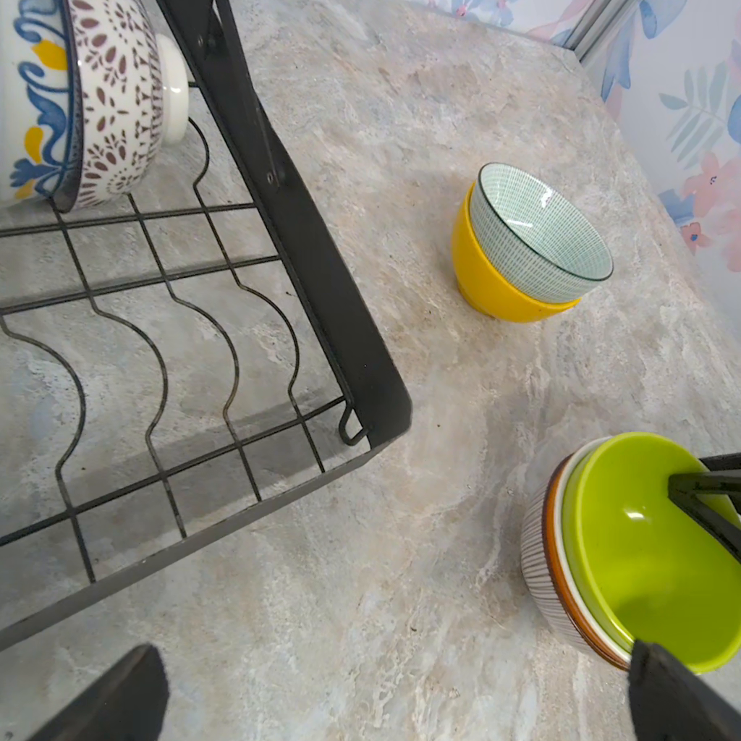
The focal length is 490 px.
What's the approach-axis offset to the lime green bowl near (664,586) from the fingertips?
Approx. 140 mm
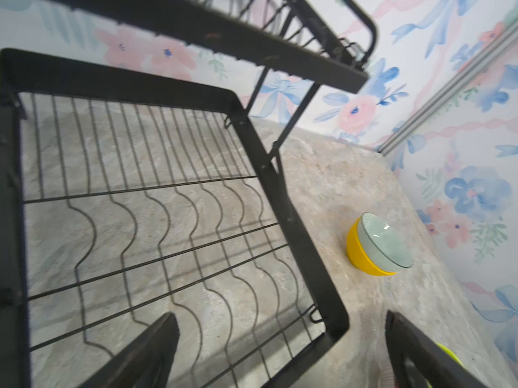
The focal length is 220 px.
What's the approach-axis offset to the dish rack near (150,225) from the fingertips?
Approx. 160 mm
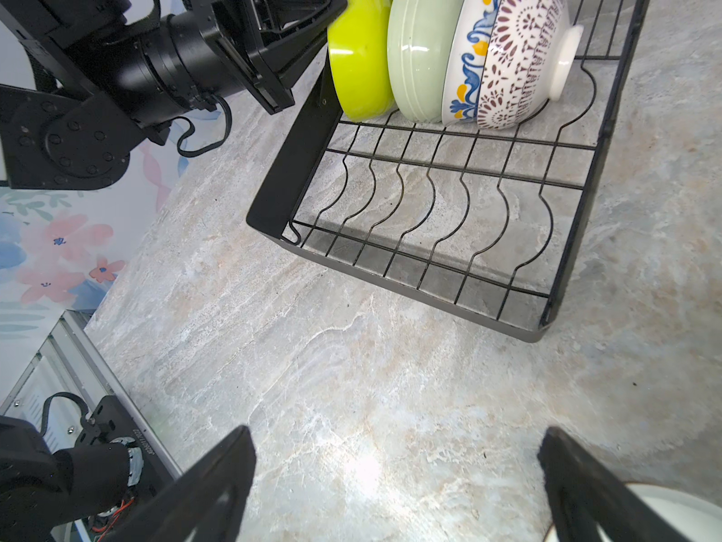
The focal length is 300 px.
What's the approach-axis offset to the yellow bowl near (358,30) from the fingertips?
Approx. 241 mm
